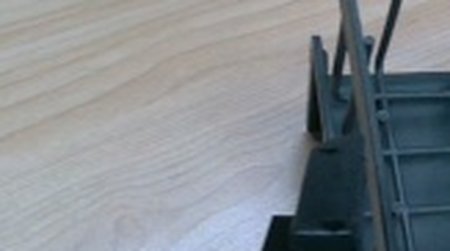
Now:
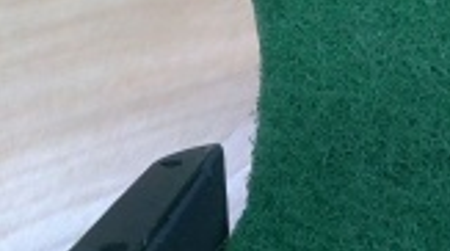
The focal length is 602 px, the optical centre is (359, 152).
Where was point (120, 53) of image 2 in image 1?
out of view
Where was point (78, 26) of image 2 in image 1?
out of view
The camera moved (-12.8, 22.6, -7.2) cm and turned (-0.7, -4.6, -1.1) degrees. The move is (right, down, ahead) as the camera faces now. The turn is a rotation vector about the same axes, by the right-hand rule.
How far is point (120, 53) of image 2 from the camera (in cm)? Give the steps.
Same point in image 1: out of view, so can't triangulate
Depth by eye ≈ 17.9 cm
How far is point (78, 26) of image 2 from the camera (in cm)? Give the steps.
Same point in image 1: out of view, so can't triangulate
Depth by eye ≈ 18.2 cm
